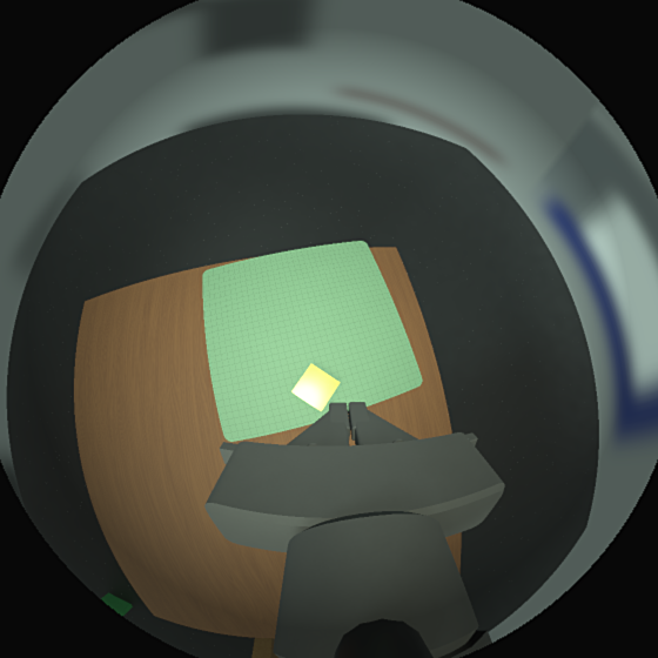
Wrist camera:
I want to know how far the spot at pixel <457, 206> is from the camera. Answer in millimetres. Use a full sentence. From the lens, the spot at pixel <457, 206> is about 2037 mm away.
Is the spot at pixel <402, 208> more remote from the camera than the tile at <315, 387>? Yes.
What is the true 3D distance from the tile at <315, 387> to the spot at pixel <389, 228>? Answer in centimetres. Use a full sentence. The actual distance between the tile at <315, 387> and the spot at pixel <389, 228> is close to 169.7 cm.
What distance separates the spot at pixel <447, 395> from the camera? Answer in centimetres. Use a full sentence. The spot at pixel <447, 395> sits 125.6 cm from the camera.
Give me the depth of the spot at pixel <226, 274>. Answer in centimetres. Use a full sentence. The spot at pixel <226, 274> is at a depth of 42.3 cm.
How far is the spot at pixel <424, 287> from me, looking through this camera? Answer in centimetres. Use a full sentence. In this image, the depth of the spot at pixel <424, 287> is roughly 151.1 cm.
